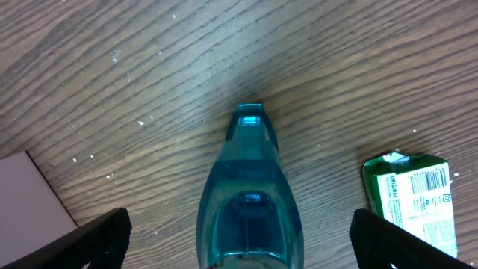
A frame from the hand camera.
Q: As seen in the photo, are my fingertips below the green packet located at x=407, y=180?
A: Yes.
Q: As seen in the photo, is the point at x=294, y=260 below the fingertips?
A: Yes.
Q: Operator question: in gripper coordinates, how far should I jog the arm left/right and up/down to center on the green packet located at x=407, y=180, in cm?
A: It's 13.1cm right and 3.8cm down.
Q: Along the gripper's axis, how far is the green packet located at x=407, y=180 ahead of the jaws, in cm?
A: Roughly 8.2cm ahead of the tips.
